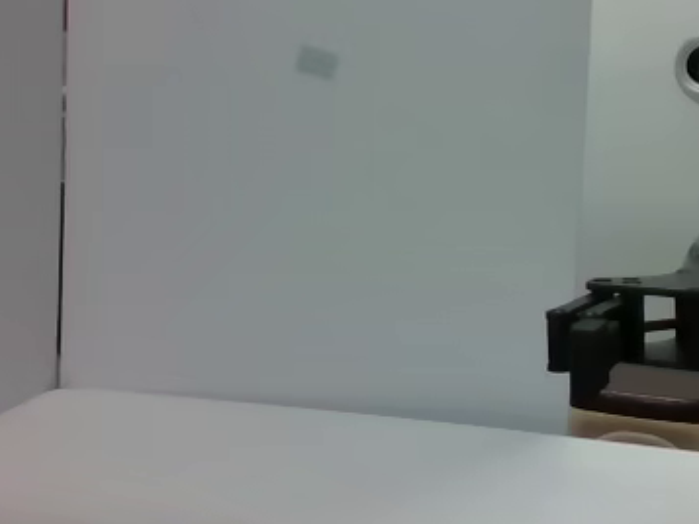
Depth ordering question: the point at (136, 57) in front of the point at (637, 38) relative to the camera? Yes.
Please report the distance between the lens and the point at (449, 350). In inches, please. 34.2
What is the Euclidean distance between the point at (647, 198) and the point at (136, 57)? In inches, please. 49.8
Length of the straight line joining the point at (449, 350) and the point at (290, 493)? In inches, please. 8.0
